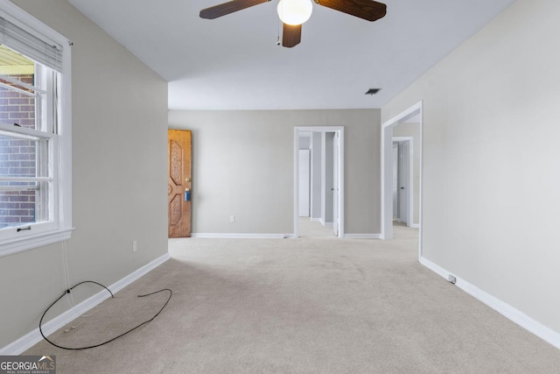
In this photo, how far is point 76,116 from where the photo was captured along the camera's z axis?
2.28m

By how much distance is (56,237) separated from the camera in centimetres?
207

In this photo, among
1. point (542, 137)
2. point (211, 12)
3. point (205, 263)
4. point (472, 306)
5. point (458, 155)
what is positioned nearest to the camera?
point (211, 12)

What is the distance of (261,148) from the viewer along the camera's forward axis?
5.46m

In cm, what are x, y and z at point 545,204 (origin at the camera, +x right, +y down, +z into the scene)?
(181, 12, 194)

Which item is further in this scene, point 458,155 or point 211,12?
point 458,155

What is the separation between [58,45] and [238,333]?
246 cm

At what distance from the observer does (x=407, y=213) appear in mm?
7102

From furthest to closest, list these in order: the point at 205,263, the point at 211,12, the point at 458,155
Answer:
the point at 205,263 > the point at 458,155 > the point at 211,12

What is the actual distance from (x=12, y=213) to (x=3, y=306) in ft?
1.87

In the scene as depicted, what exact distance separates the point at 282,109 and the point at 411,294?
3884 mm

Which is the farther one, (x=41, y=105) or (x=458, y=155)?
(x=458, y=155)

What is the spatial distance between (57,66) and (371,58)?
2933mm

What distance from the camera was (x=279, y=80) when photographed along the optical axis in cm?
387

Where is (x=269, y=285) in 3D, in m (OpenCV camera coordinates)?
(-0.10, 1.01, 2.92)

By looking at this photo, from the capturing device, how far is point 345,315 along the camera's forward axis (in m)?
2.26

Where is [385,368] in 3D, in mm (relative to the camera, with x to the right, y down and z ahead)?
(603, 1035, 1626)

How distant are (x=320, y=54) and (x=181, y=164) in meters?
3.41

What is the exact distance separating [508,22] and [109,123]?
352cm

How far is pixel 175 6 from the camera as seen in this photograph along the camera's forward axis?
7.41 feet

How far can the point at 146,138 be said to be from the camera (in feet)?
11.1

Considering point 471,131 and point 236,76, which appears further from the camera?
point 236,76

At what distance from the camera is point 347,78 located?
3797 mm
